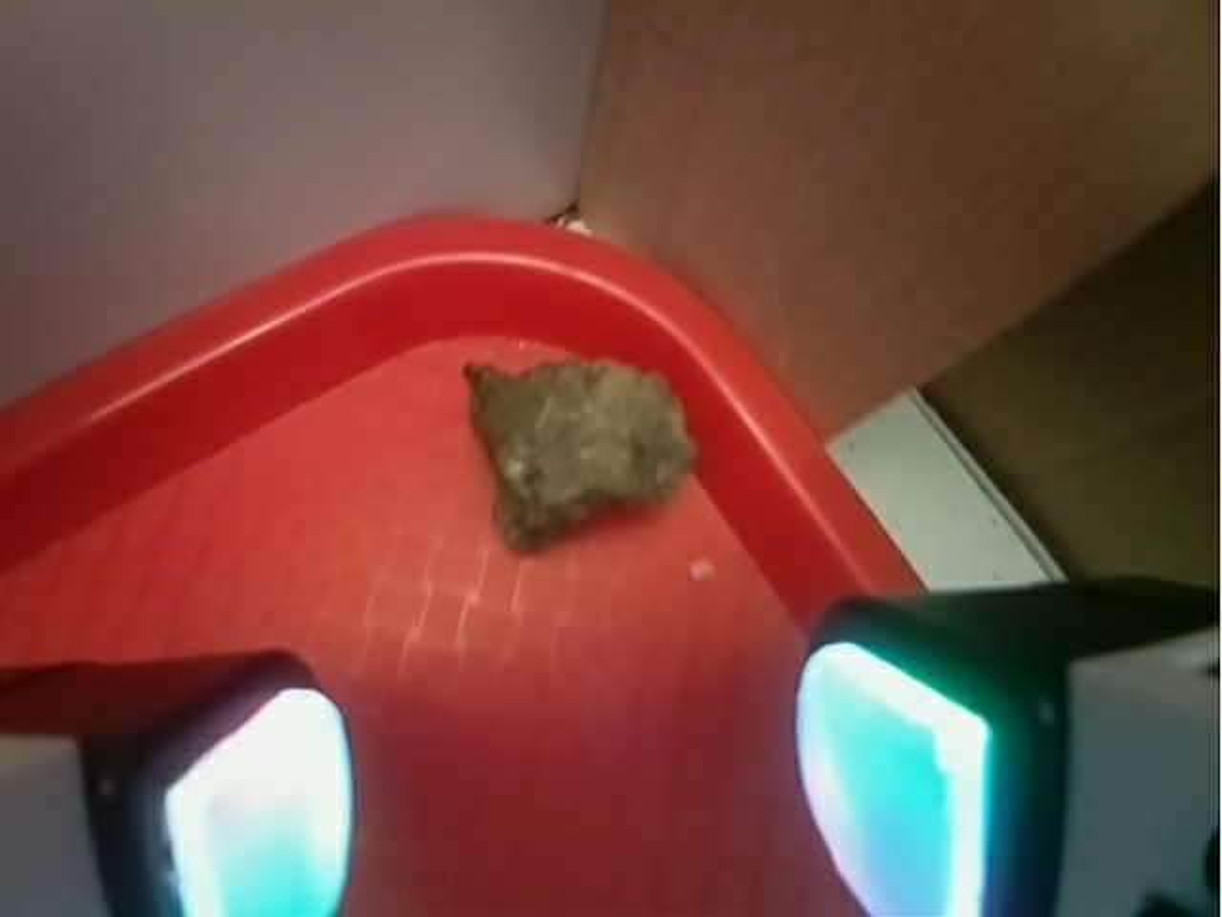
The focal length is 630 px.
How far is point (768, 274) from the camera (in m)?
0.103
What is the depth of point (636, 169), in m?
0.118
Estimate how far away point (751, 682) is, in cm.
11.2
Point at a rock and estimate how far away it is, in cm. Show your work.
Pixel: (579, 447)
Opposite edges: (565, 360), (603, 510)
Apparent span = sqrt((603 - 565)^2 + (510 - 360)^2) = 155 px
Physical span: about 2.5 cm
Distance from the camera = focal length * physical span / apparent span = 630 * 2.5 / 155 = 10.2 cm
